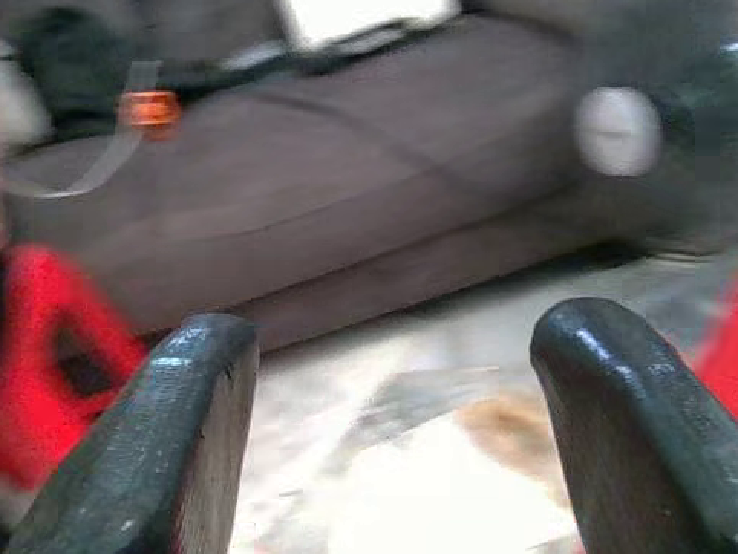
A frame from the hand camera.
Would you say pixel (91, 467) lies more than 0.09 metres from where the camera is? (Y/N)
N

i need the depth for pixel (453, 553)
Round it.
Around 0.75 metres

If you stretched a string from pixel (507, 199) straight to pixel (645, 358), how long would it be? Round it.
Around 0.88 metres

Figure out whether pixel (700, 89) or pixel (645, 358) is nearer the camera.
Pixel (645, 358)

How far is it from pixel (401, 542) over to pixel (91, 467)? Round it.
Around 0.79 metres

